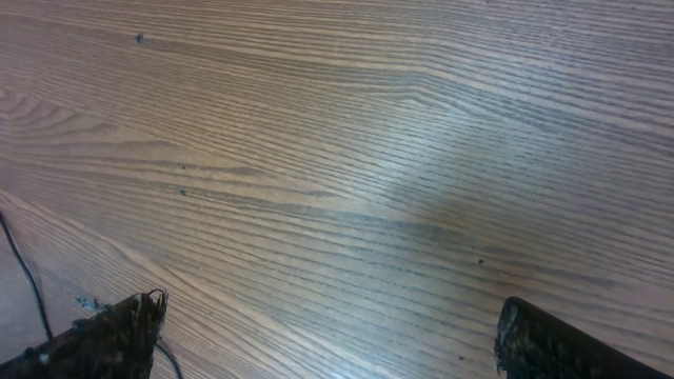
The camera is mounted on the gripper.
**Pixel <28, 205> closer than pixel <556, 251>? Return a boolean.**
false

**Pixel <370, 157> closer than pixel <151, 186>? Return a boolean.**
true

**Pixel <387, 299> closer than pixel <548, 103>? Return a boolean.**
false

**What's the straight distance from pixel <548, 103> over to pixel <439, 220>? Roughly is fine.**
10 cm

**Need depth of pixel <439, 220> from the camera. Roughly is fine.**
24 cm

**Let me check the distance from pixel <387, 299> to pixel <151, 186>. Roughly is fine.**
25 cm

